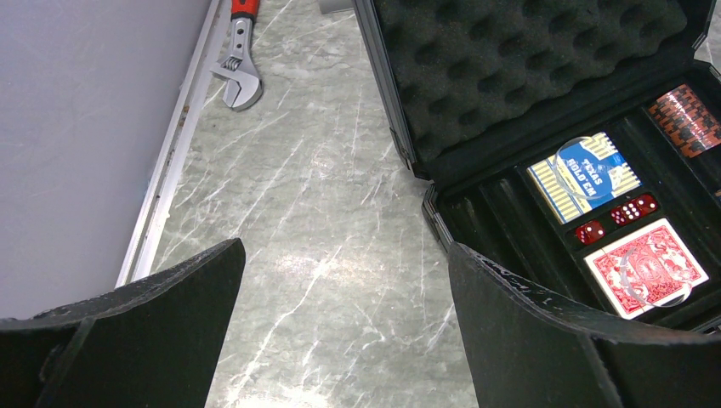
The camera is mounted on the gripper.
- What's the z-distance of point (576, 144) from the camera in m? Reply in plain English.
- Looks like 0.368 m.
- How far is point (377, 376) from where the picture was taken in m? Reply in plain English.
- I'd say 0.357 m.
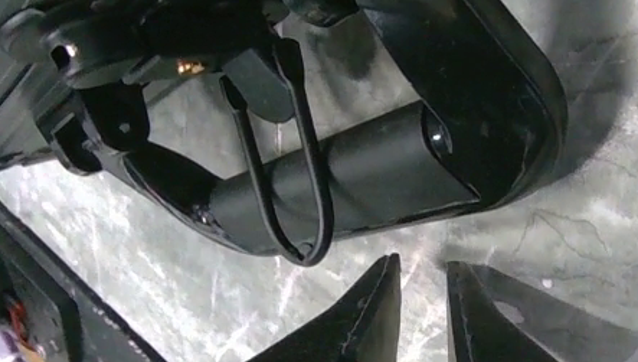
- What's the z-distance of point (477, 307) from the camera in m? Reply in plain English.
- Looks like 0.106 m.
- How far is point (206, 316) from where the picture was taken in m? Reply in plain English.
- I'd say 0.266 m.
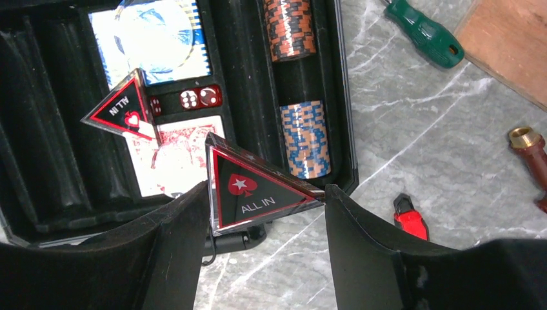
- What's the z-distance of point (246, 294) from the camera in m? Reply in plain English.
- Looks like 0.333 m.
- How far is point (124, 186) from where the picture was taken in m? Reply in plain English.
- I'd say 0.284 m.
